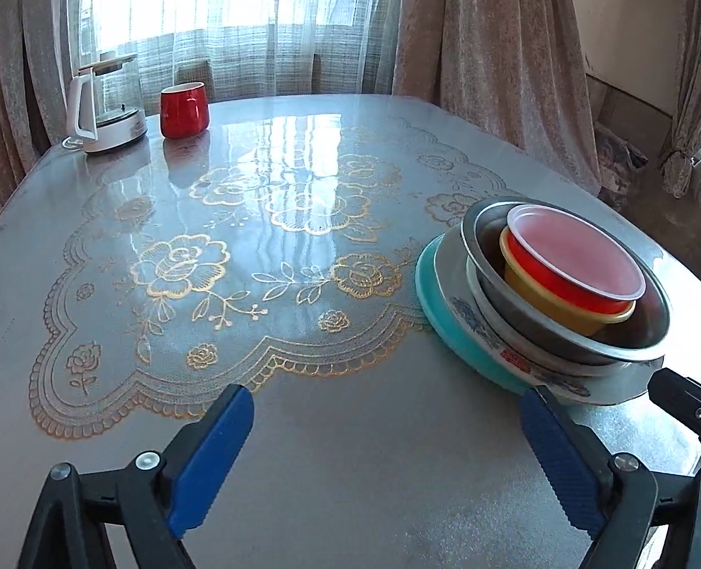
Query: Which object has the greater depth, point x=192, y=122 or point x=383, y=221?
Result: point x=192, y=122
Query: What's the distance from my viewpoint to point x=564, y=60? Roughly is fine.
Result: 986 mm
Query: I'm checking: point x=105, y=427 further than 110 mm from the camera?
Result: yes
Query: Guess how far point x=158, y=131 is from the lens. Roughly is fine.
Result: 557 mm
Query: depth of point x=644, y=141
Roughly is fine.
Result: 1465 mm
